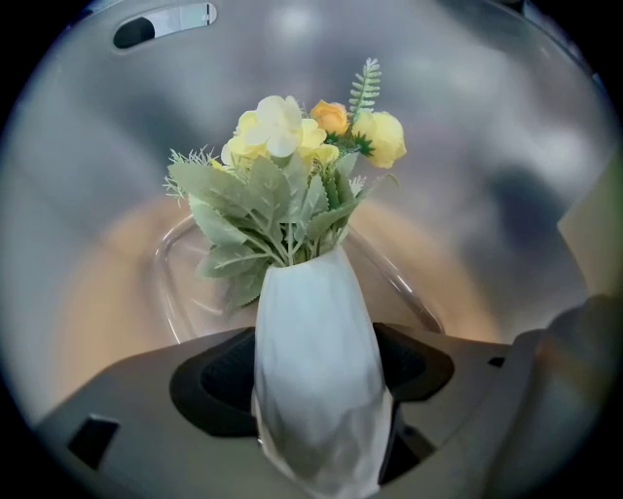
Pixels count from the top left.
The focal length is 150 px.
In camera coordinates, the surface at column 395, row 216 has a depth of 0.214m.
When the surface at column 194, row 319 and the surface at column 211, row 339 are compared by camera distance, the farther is the surface at column 194, row 319.
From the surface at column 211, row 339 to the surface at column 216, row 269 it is 0.048m.
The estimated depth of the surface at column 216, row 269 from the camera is 0.095m.
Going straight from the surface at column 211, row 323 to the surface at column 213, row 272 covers 0.054m.
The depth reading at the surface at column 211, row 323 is 0.108m.
